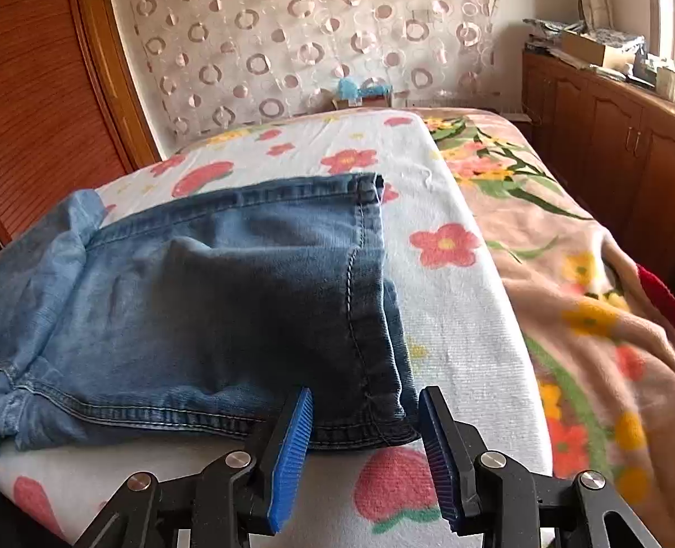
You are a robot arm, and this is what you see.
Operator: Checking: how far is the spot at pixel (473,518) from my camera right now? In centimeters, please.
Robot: approximately 5.6 cm
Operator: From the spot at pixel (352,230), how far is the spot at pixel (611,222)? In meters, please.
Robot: approximately 1.381 m
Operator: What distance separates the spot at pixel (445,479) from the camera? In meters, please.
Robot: approximately 0.070 m
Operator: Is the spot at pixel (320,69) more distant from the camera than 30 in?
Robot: yes
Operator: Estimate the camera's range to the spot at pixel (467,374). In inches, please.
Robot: approximately 6.1 in
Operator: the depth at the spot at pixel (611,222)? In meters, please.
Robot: approximately 1.061 m
